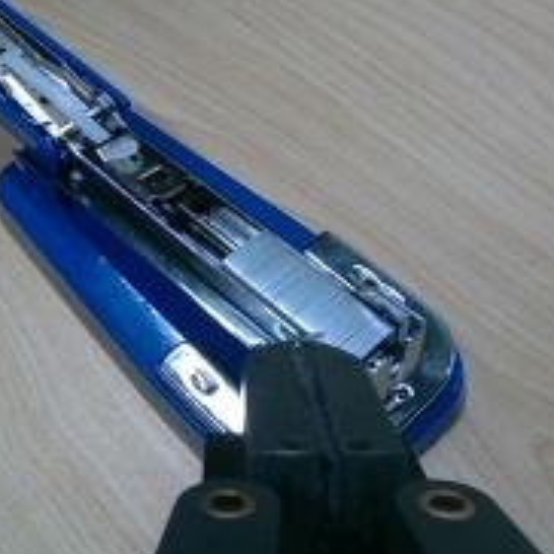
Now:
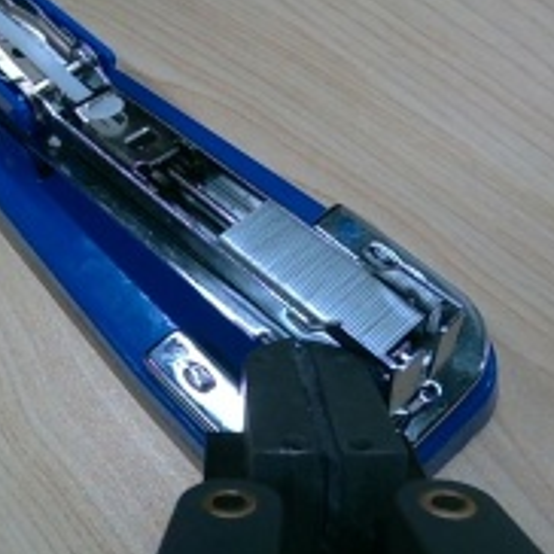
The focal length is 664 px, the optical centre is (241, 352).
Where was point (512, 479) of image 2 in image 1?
[477, 470]
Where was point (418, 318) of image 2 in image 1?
[389, 330]
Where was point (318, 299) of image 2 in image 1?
[305, 315]
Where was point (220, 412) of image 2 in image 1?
[223, 414]
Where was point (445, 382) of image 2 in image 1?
[417, 385]
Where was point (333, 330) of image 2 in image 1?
[319, 339]
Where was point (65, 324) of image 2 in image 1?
[85, 337]
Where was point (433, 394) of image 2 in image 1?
[406, 396]
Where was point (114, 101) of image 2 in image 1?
[130, 143]
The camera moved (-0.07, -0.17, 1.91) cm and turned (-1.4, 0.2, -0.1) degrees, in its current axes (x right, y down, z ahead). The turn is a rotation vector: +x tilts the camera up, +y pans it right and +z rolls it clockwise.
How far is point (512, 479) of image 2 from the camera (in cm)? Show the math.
Same point in image 1: (477, 470)
Lens distortion: small
With the camera's turn undone = (477, 470) rotated by (1.4, -0.2, 0.1) degrees = (473, 454)
Parallax in x = 473 - 512 = -39 px
Pixels from centre = 473 - 241 = 232 px
Depth = (focal length * move right - pixels from centre * move ahead) / parallax = (664 * (-0.07) - 232 * 1.91) / (-39) = (-46.48 - 443.12) / (-39) = -489.6 / (-39) = 12.6 cm
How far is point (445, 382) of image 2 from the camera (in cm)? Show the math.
Same point in image 1: (417, 385)
Lens distortion: small
With the camera's turn undone = (417, 385) rotated by (1.4, -0.2, 0.1) degrees = (414, 369)
Parallax in x = 414 - 445 = -31 px
Pixels from centre = 414 - 241 = 173 px
Depth = (focal length * move right - pixels from centre * move ahead) / parallax = (664 * (-0.07) - 173 * 1.91) / (-31) = (-46.48 - 330.43) / (-31) = -376.91 / (-31) = 12.2 cm
